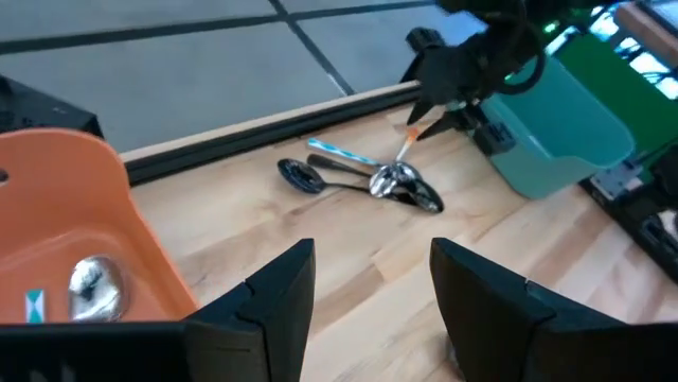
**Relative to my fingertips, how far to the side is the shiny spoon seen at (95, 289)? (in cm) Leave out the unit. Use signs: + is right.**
-22.5

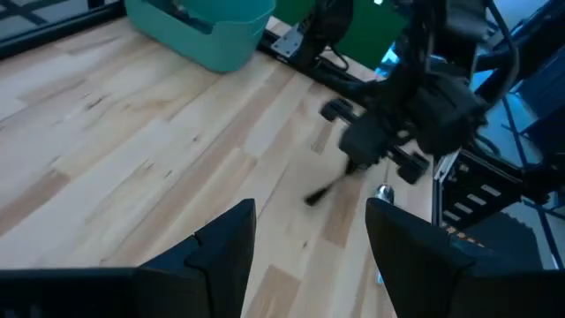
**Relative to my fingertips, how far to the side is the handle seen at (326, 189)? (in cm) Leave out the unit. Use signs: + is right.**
+5.6

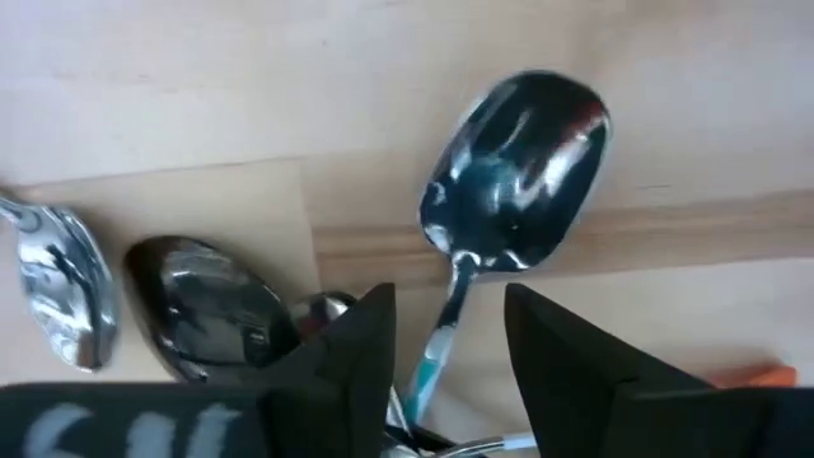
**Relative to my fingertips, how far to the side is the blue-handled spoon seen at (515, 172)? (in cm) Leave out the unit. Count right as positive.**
+1.4

